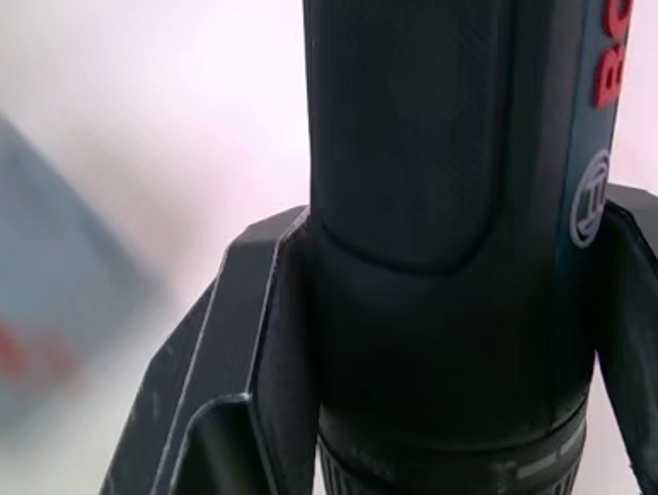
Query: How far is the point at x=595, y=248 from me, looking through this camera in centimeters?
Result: 7.3cm
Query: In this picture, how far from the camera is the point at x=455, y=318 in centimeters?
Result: 7.1cm
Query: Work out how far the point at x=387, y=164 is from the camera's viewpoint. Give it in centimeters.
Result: 6.6cm
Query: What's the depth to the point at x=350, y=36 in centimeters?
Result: 6.4cm
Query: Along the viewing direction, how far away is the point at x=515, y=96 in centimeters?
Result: 6.0cm
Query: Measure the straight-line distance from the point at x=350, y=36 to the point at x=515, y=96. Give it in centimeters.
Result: 1.7cm
